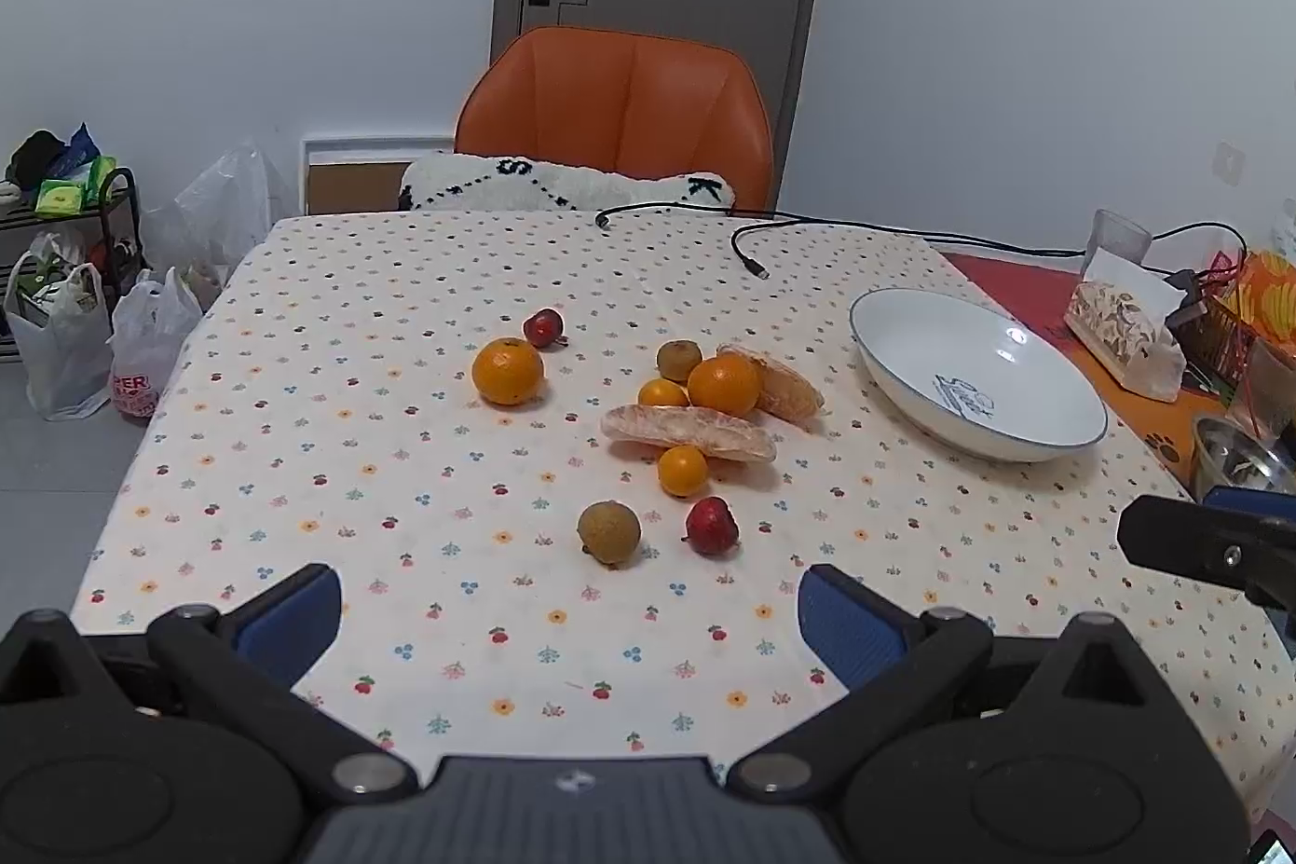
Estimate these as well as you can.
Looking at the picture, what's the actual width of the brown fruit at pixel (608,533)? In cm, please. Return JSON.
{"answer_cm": 2.9}

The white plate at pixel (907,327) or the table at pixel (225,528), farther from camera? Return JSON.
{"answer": "white plate"}

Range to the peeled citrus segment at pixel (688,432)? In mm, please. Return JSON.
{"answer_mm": 352}

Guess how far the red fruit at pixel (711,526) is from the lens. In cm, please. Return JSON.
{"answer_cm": 30.5}

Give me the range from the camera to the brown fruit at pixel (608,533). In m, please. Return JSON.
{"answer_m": 0.297}

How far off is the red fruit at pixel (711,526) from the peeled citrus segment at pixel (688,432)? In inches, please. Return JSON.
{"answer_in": 2.4}

